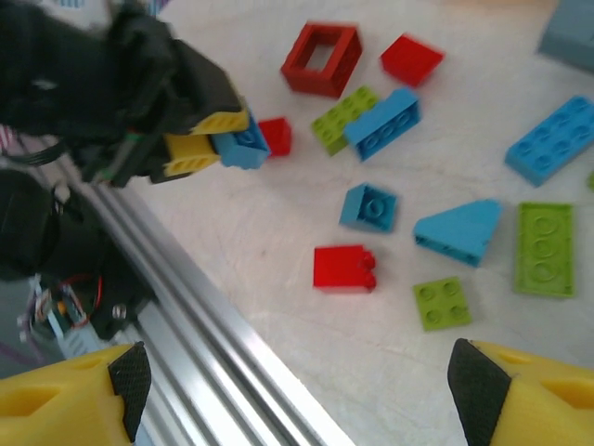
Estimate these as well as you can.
If this photo were rotated 90 degrees counterclockwise, would the blue wedge end up below or above the red brick at (343, 268)?
Above.

If the left side of the image is trimmed away right up to the gripper, is the loose legos removed?
No.

Sorting the blue wedge and the red brick at (343, 268) by pixel x in ascending order, which comes first, the red brick at (343, 268) or the blue wedge?
The red brick.

